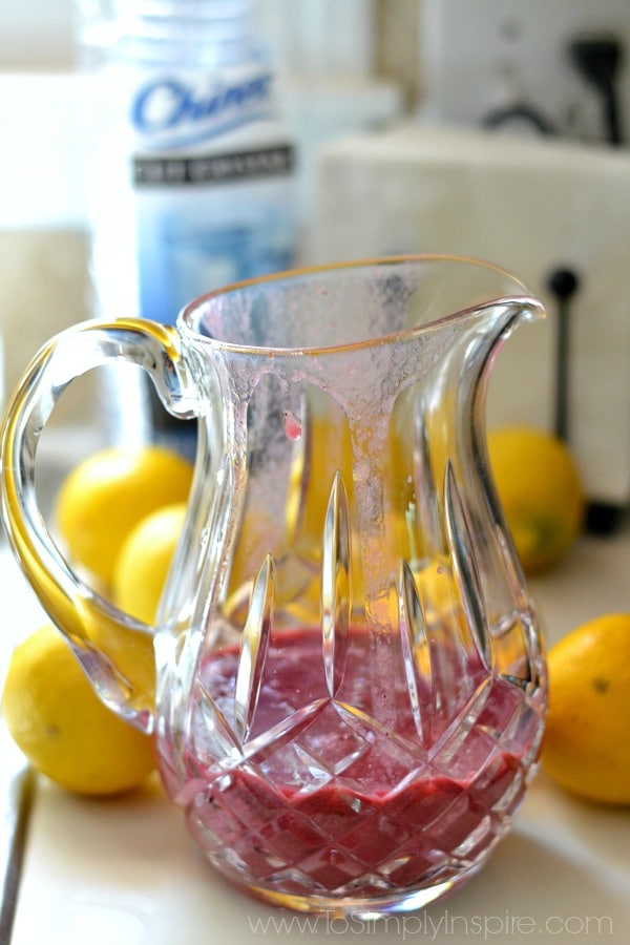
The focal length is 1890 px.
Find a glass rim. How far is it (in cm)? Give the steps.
Pixel: (340, 269)
Edges: (176, 319), (523, 285)
Size in pixels = √((523 - 176)² + (319 - 285)²) = 349 px
True size ≈ 11.4 cm
Depth = focal length × true size / size in pixels = 1890 × 11.4 / 349 = 61.7 cm
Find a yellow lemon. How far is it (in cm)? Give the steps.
Pixel: (116, 501)
Edges: (65, 547), (170, 450)
Size in pixels = √((170 - 65)² + (547 - 450)²) = 143 px
True size ≈ 6.4 cm
Depth = focal length × true size / size in pixels = 1890 × 6.4 / 143 = 84.6 cm
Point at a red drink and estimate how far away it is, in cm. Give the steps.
Pixel: (352, 782)
Edges: (169, 785), (522, 779)
Size in pixels = √((522 - 169)² + (785 - 779)²) = 353 px
True size ≈ 11.0 cm
Depth = focal length × true size / size in pixels = 1890 × 11.0 / 353 = 58.9 cm
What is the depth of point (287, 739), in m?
0.588
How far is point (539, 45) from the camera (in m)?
0.982
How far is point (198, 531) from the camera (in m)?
0.617
